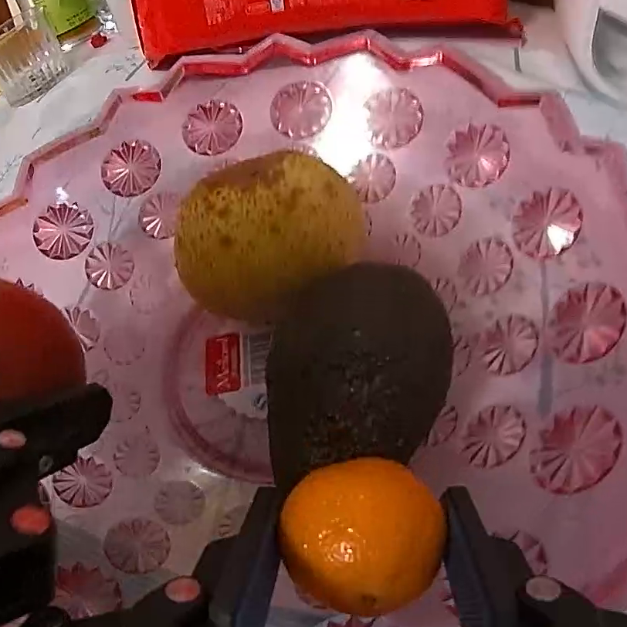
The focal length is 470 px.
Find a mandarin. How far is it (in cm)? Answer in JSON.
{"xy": [363, 548], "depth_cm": 9.6}
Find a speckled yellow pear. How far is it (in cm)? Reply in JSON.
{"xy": [271, 230], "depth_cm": 14.4}
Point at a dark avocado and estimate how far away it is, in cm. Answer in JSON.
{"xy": [359, 371], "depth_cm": 12.5}
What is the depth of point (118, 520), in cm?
14.2
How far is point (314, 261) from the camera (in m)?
0.153
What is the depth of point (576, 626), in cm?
6.5
